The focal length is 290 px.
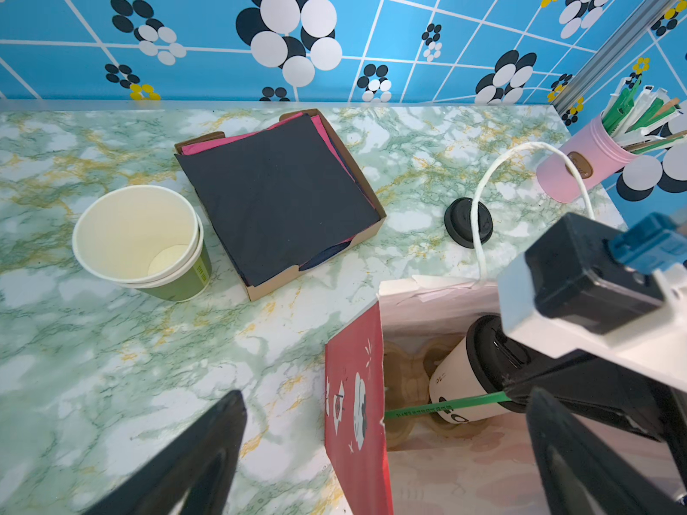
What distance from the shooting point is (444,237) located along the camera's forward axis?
49.4cm

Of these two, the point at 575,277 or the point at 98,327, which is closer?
the point at 575,277

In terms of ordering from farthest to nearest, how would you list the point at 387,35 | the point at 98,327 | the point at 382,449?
the point at 387,35 > the point at 98,327 > the point at 382,449

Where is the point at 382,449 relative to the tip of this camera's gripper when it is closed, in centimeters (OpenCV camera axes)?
(0.8, 4.5, 5.3)

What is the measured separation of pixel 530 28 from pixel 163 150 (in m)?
0.711

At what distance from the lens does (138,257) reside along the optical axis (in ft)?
1.092

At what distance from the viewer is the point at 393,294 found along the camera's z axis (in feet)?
0.556

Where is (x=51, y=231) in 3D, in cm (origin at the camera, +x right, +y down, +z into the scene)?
(-34.2, -3.1, 39.1)

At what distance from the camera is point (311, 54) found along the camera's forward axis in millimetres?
488

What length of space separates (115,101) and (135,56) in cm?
7.1

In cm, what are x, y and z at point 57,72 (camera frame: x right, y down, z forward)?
(-39.1, -24.1, 44.3)

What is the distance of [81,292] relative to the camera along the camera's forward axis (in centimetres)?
37.3

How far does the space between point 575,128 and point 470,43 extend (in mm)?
451

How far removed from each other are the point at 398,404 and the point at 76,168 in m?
0.506

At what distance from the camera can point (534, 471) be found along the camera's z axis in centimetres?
23.7

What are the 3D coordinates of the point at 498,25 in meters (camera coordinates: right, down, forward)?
(0.301, -0.423, 0.505)

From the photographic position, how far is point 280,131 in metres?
0.447

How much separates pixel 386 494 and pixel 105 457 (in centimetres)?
31.9

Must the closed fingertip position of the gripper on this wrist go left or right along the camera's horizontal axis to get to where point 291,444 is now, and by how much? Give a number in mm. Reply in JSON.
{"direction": "left", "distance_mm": 69}

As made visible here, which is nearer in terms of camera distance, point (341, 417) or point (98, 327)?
point (341, 417)

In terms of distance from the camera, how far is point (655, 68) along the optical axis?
1.751ft

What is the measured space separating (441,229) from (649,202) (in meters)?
0.563

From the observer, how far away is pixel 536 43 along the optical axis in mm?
558

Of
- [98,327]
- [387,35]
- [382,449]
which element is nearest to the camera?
[382,449]

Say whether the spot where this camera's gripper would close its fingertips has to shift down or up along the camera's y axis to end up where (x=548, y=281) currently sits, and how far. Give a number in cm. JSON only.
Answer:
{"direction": "up", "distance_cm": 3.7}

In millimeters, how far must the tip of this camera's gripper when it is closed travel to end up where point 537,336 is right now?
68

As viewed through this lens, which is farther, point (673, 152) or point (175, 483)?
point (673, 152)
